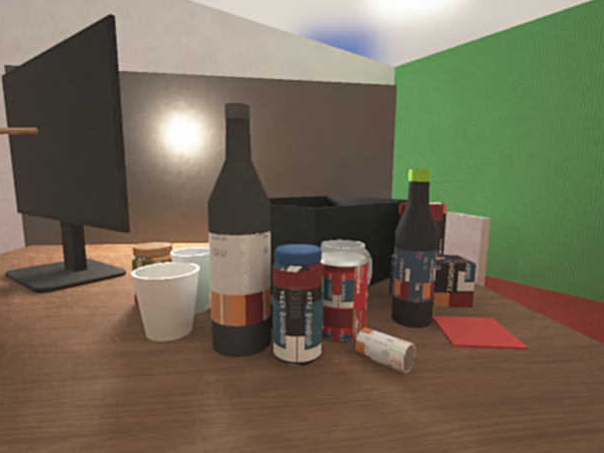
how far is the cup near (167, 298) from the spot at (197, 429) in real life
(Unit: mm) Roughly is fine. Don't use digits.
One hundred eighty-four millimetres
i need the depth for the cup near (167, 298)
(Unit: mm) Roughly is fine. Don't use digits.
Four hundred twenty-six millimetres
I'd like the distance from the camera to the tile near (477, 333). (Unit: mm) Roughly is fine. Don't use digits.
Four hundred fifty-six millimetres
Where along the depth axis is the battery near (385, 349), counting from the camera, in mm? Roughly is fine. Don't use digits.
Three hundred seventy millimetres
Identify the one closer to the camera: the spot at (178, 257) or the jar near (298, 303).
The jar near (298, 303)
